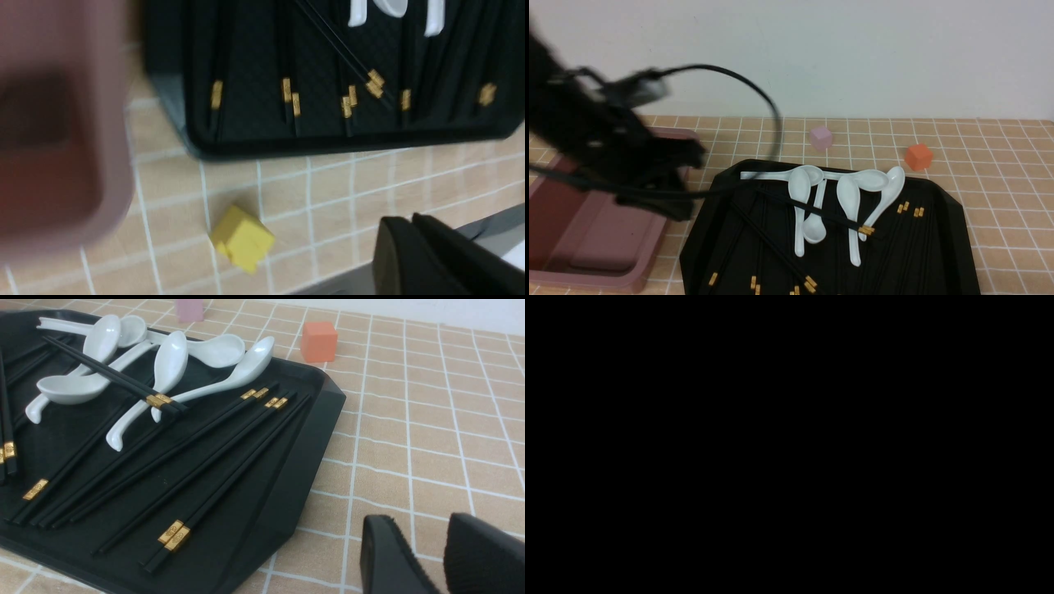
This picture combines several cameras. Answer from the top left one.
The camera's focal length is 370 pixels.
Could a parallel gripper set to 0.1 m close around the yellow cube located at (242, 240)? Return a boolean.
True
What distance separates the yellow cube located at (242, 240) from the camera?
About 29.5 cm.
